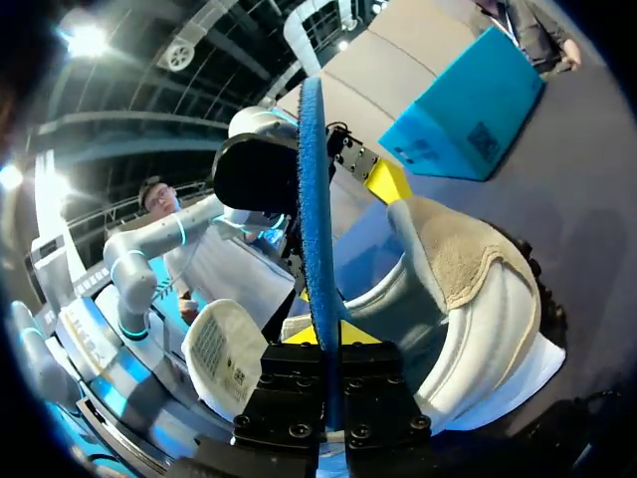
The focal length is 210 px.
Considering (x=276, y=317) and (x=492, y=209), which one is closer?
(x=492, y=209)

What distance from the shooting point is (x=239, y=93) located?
397.3 cm

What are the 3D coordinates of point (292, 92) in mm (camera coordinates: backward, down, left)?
(-1591, -1461, 387)

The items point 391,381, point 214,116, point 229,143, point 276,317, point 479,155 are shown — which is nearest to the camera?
point 391,381

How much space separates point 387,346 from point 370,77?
2385mm

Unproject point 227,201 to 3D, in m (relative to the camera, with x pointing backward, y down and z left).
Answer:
(-0.164, -0.038, 0.092)

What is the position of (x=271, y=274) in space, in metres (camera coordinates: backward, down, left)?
(-0.922, 0.134, 0.280)

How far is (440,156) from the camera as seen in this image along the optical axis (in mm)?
283

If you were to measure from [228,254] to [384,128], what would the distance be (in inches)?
70.62

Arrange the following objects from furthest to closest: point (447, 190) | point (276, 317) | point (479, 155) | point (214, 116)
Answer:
point (214, 116)
point (276, 317)
point (447, 190)
point (479, 155)

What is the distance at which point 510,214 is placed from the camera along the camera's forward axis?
15.2 centimetres

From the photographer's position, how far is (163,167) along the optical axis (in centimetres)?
372.9

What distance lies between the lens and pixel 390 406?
5.2cm

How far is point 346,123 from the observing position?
1.74 meters

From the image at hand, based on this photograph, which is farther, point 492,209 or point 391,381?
point 492,209

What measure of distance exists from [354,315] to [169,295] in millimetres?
2794

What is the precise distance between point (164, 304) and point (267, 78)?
569.2cm

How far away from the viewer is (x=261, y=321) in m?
0.82

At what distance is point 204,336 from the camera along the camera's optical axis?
0.09 metres

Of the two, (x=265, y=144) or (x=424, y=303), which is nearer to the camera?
(x=424, y=303)

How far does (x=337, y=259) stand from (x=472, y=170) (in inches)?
20.42

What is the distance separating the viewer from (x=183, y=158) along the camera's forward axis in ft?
13.65

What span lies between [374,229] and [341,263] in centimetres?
14.4
